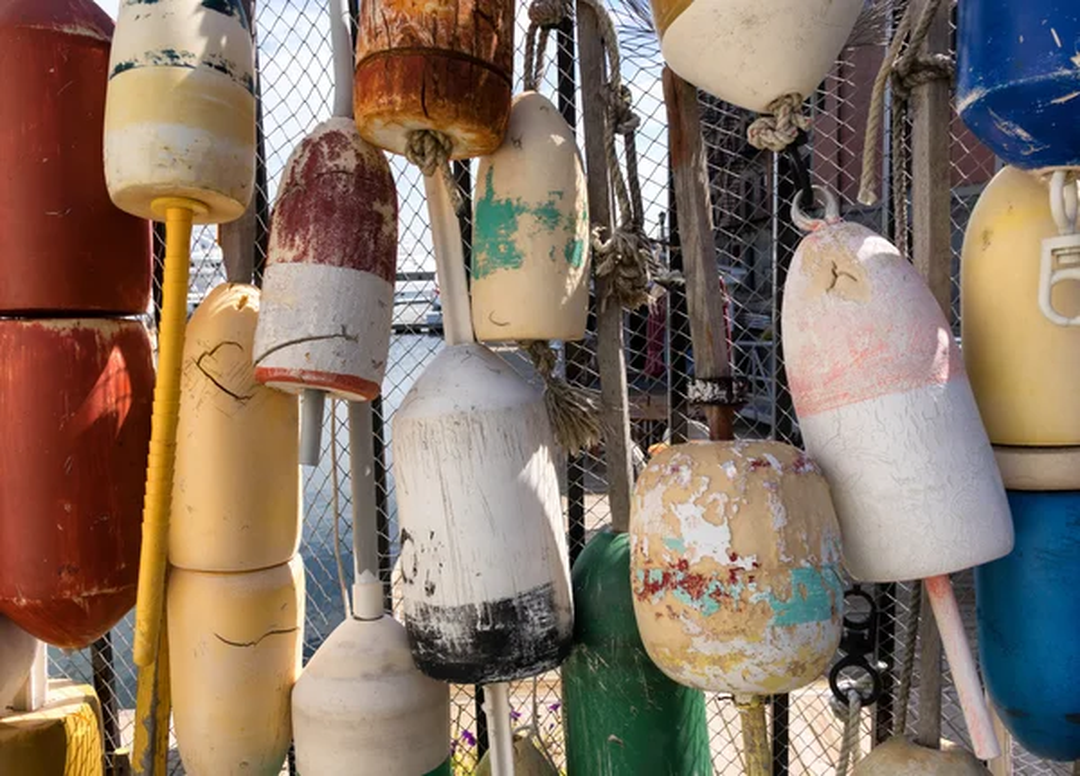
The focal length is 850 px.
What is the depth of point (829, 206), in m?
0.716
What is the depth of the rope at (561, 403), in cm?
84.3
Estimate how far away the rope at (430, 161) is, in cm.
75.1
